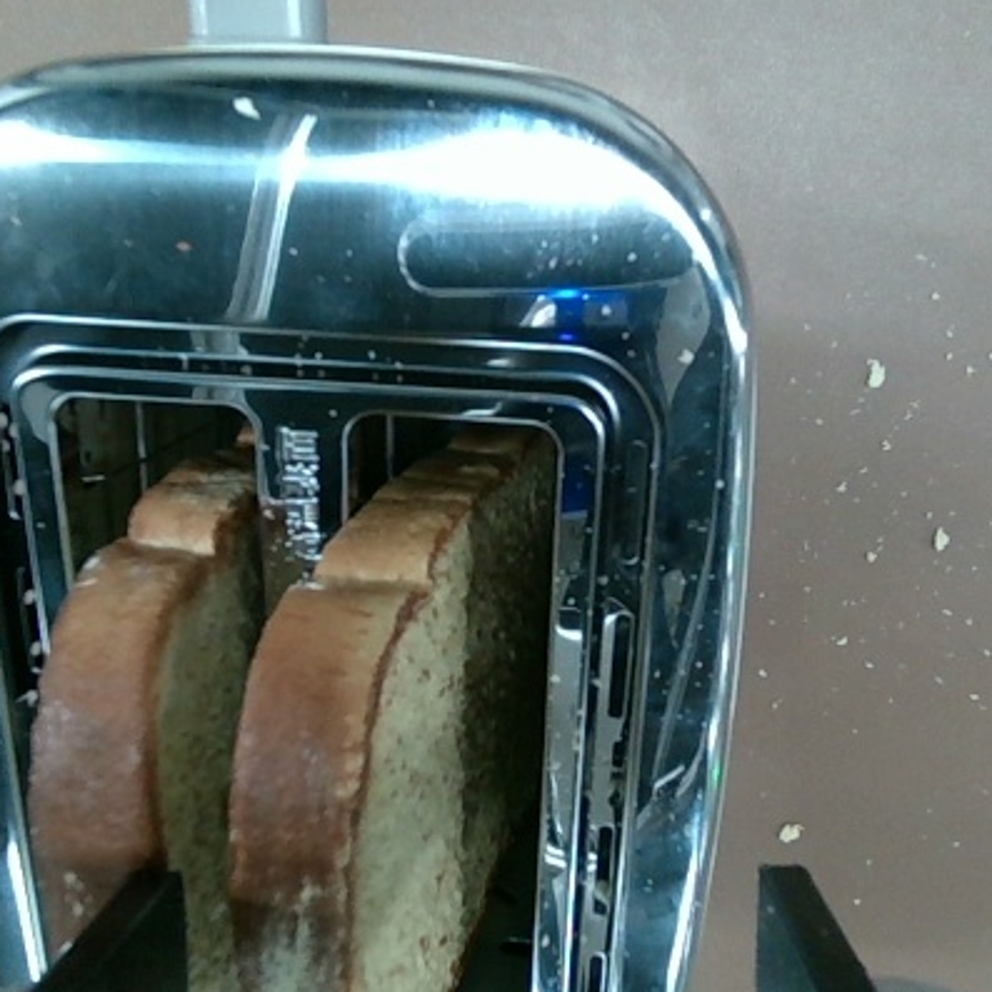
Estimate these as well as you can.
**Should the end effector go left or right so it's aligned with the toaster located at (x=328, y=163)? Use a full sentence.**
To grasp the toaster located at (x=328, y=163), the jaws have to slide left.

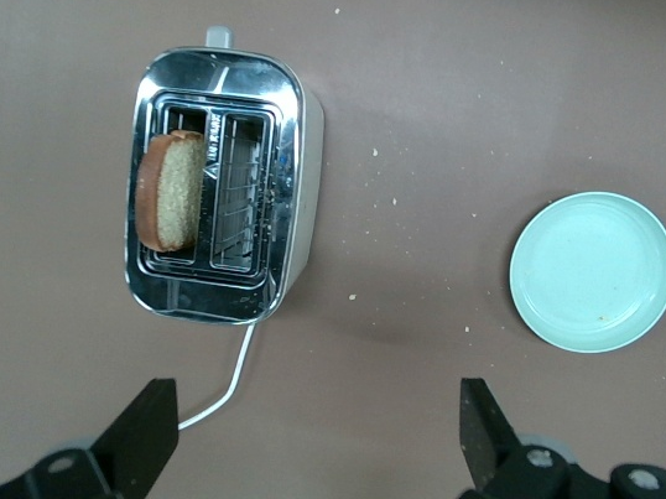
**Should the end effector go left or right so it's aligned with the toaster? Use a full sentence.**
To grasp the toaster, the jaws have to slide left.

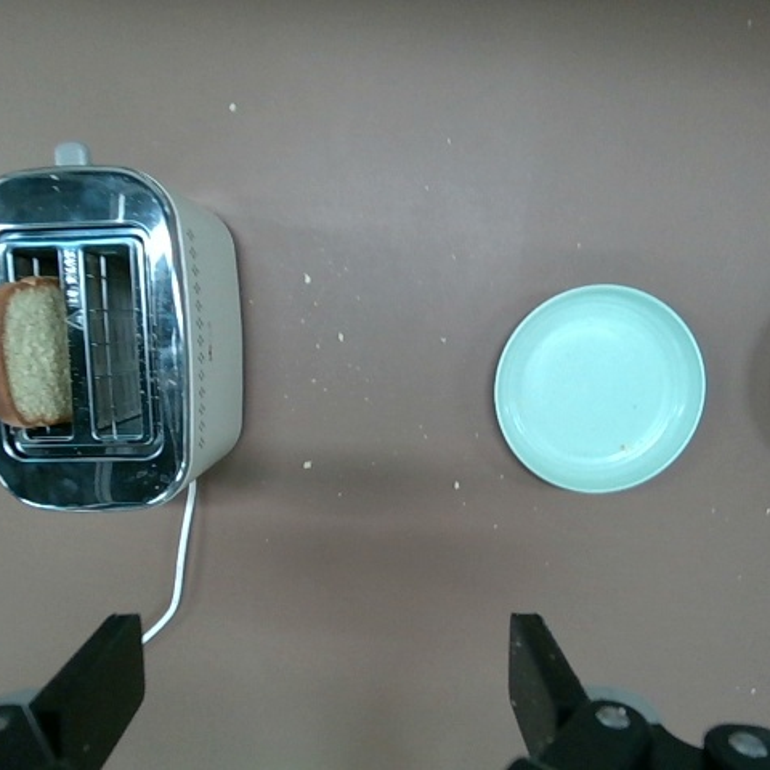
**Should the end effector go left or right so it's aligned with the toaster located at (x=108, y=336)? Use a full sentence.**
To grasp the toaster located at (x=108, y=336), the jaws have to slide left.

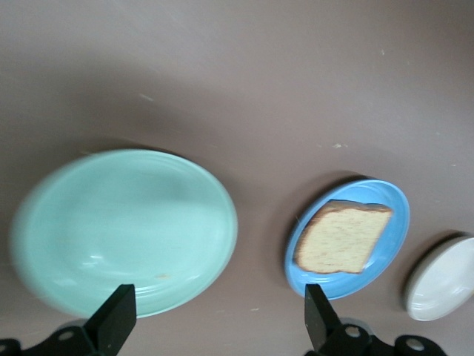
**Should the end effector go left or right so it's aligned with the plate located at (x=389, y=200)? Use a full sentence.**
To grasp the plate, the jaws have to slide right.

